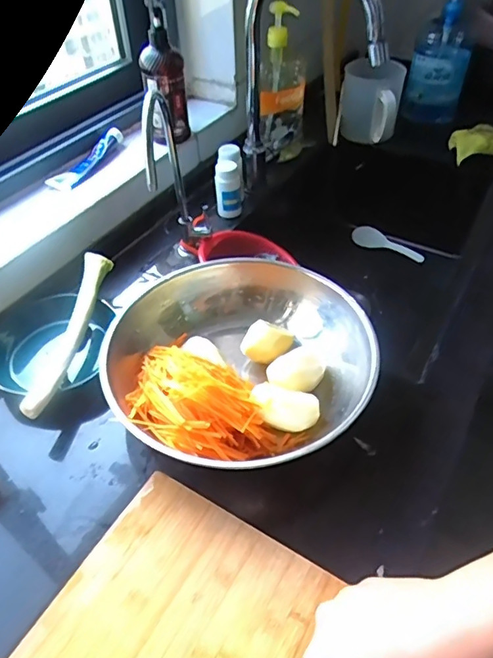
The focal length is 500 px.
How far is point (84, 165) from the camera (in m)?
0.815
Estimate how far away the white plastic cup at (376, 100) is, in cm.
102.6
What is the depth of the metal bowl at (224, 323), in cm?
59.7
